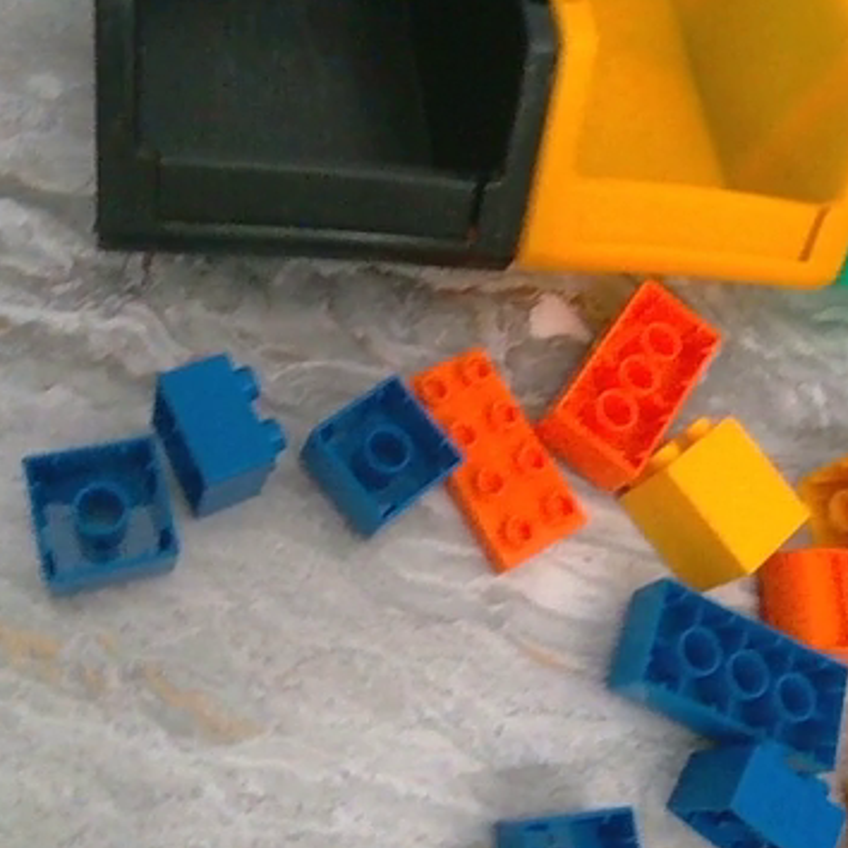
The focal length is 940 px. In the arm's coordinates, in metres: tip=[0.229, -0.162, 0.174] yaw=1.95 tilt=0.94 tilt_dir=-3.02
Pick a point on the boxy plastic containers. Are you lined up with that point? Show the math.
Boxy plastic containers: at (681, 240)
Going straight down, the gripper lands at: (227, 830)
Gap right in the image ≈ 0.121 m
Gap up in the image ≈ 0.171 m
Image right, in the arm's axes = (cos(yaw), sin(yaw)) = (cos(1.95), sin(1.95)) = (-0.370, 0.929)
Image up, in the arm's axes = (-sin(yaw), cos(yaw)) = (-0.929, -0.370)
Move = gap right × image right + gap up × image up = 0.121 × (-0.370, 0.929) + 0.171 × (-0.929, -0.370) = (-0.204, 0.049) m
Goal = tip + move = (0.229, -0.162) + (-0.204, 0.049) = (0.025, -0.113) m
Distance to move = √((-0.204)² + 0.049²) = 0.210 m
Lined up (within 0.02 m)? 0.210 ≥ 0.02, so no
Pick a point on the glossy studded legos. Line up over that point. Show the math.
Glossy studded legos: at (729, 669)
Going straight down, the gripper lands at: (227, 830)
Gap right in the image ≈ 0.132 m
Gap up in the image ≈ 0.042 m
Image right, in the arm's axes = (cos(yaw), sin(yaw)) = (cos(1.95), sin(1.95)) = (-0.370, 0.929)
Image up, in the arm's axes = (-sin(yaw), cos(yaw)) = (-0.929, -0.370)
Move = gap right × image right + gap up × image up = 0.132 × (-0.370, 0.929) + 0.042 × (-0.929, -0.370) = (-0.088, 0.107) m
Goal = tip + move = (0.229, -0.162) + (-0.088, 0.107) = (0.141, -0.055) m
Distance to move = √((-0.088)² + 0.107²) = 0.139 m
Lined up to begin with (within 0.02 m)? 0.139 ≥ 0.02, so no
